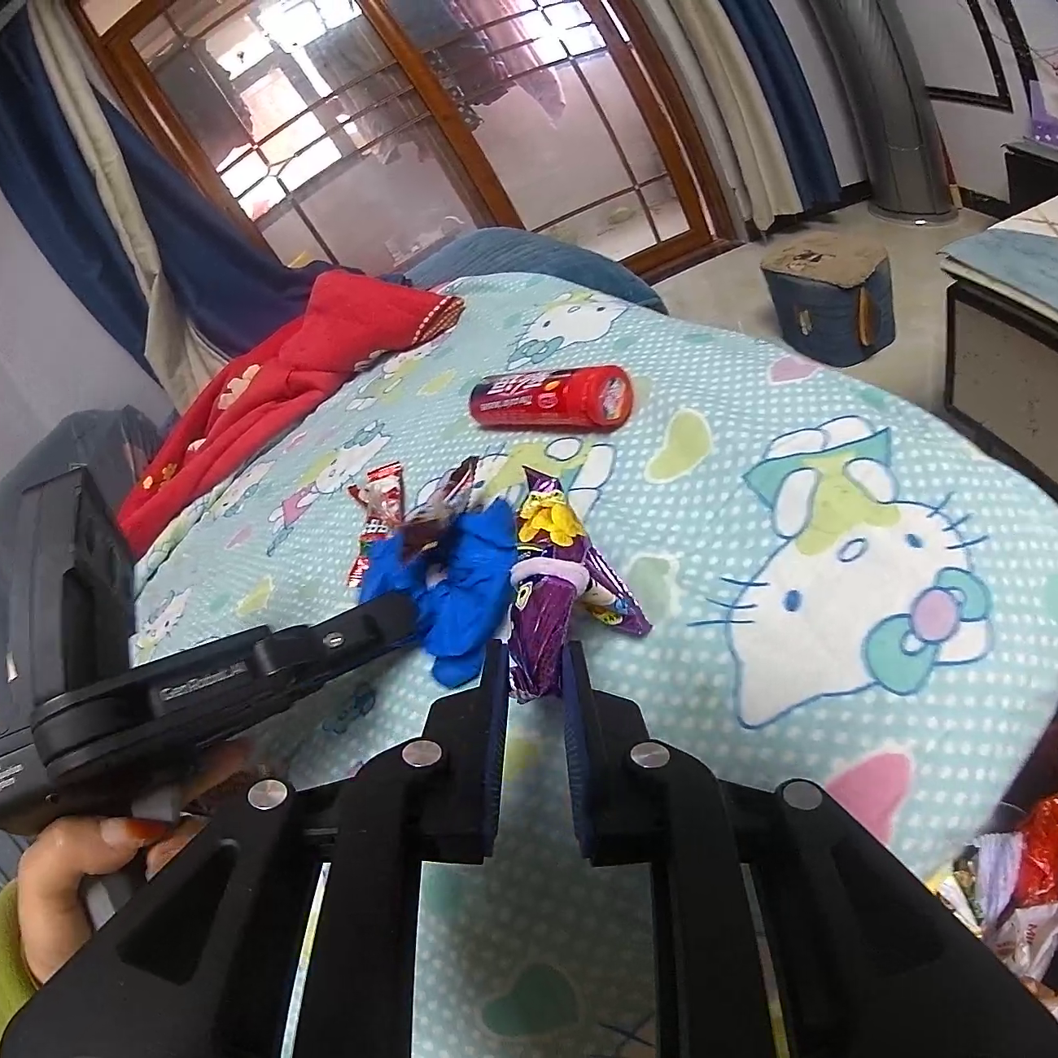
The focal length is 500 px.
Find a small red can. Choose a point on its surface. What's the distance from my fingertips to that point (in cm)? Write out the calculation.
Where the fingertips would meet: at (538, 672), depth ≈ 12.9 cm
Small red can: at (585, 398), depth ≈ 23.3 cm
Forward = object depth − fingertip depth = 23.3 − 12.9 = 10.4 cm
Right of the fingertips ≈ 2.4 cm
Down from the fingertips ≈ -10.2 cm
Total distance = √(forward² + right² + down²) = √(10.4² + 2.4² + (-10.2)²) = 14.8 cm
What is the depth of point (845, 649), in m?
0.120
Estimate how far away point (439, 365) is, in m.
0.413
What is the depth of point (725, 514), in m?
0.176
